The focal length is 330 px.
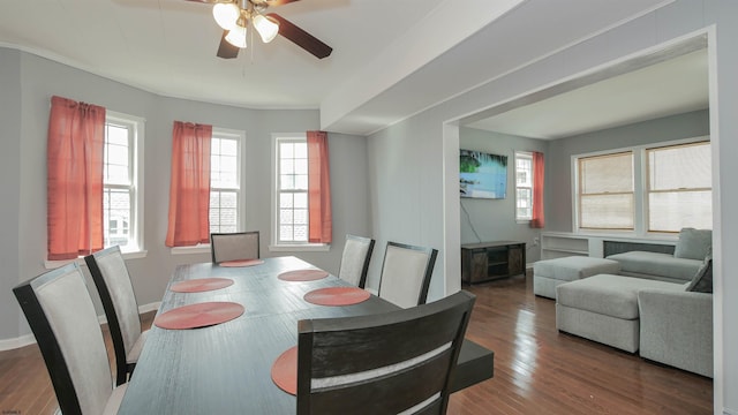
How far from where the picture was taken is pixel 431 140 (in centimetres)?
357

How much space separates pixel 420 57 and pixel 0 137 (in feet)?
11.9

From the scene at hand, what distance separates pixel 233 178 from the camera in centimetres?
446

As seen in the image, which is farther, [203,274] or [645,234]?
[645,234]

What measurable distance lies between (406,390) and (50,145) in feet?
12.9

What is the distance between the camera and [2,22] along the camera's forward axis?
2.49 metres

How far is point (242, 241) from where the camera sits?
3.13 meters

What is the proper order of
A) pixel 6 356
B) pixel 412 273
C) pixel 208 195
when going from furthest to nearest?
pixel 208 195 → pixel 6 356 → pixel 412 273

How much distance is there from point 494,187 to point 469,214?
0.73 m

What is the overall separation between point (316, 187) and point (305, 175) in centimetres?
30

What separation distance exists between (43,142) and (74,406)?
3.24m

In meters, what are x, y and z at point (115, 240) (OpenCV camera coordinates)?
(-2.87, 0.37, 3.69)

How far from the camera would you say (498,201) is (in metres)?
5.90

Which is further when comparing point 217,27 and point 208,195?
point 208,195

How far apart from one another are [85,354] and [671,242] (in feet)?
21.6

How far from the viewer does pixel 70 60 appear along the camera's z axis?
311cm

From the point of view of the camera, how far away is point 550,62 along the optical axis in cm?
235

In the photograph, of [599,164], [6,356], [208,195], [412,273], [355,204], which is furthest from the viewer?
[599,164]

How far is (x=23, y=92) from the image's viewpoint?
2.88m

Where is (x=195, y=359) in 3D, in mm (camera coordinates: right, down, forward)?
(-547, 478, 1025)

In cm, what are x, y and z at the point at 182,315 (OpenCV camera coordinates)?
(-82, 47, 143)

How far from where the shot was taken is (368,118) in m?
3.98
